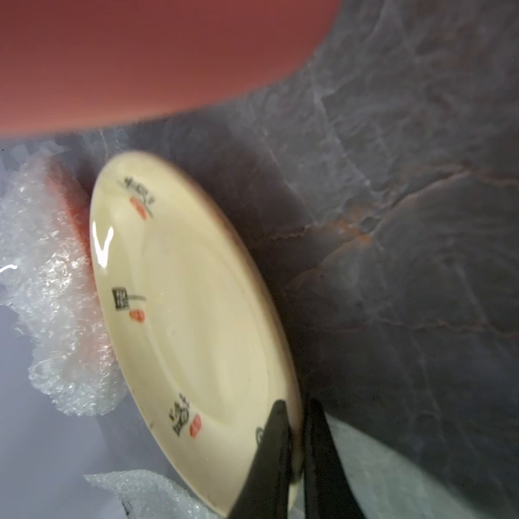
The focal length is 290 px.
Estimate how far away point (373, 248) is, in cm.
7.3
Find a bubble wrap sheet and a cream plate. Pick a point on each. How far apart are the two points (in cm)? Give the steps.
Bubble wrap sheet: at (40, 224), depth: about 17.2 cm
Cream plate: at (196, 334), depth: about 13.9 cm
Gap across the image: about 11.5 cm
Depth gap = 17.2 - 13.9 = 3.3 cm
Total distance = sqrt(gap across the image^2 + depth gap^2) = sqrt(11.5^2 + 3.3^2) = 12.0 cm
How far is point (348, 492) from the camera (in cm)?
6.1
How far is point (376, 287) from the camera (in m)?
0.075
